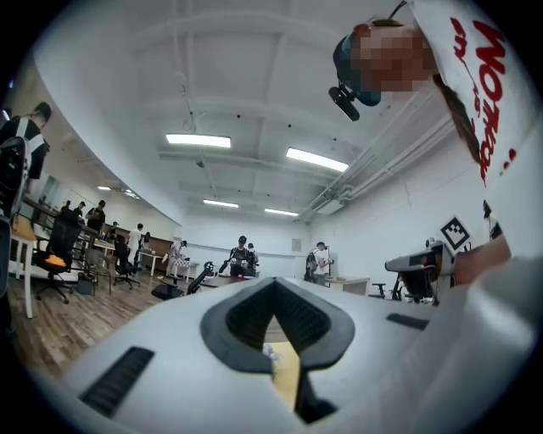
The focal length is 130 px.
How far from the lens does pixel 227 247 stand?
471.5 cm

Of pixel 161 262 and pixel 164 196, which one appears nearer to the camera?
pixel 164 196

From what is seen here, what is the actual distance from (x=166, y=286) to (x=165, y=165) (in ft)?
11.04

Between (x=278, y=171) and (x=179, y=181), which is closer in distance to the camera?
(x=278, y=171)

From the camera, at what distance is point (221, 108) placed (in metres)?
1.87

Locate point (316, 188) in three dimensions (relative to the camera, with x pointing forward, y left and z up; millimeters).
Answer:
(3902, -1461, 877)

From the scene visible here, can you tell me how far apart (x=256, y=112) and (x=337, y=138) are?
65.84 inches

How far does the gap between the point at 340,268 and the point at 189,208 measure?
5.94 metres

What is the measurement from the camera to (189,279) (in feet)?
12.80

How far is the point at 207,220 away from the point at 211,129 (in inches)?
138.50

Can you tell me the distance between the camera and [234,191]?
14.213 ft

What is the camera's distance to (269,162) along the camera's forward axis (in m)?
2.94

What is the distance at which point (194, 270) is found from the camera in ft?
13.63

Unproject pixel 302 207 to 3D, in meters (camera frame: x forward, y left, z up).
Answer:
(4.735, -1.181, 0.328)

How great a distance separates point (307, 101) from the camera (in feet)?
5.76

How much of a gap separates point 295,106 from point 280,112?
324mm

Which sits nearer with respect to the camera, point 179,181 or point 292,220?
point 179,181

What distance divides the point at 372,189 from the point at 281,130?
2.60 m

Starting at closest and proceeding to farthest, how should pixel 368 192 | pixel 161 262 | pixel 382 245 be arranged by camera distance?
1. pixel 382 245
2. pixel 368 192
3. pixel 161 262

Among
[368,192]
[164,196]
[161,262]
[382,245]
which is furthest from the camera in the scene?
[161,262]

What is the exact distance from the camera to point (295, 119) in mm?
1985

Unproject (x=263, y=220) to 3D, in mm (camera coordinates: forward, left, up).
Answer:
(5332, 332, -209)

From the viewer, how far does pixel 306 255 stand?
5301 millimetres
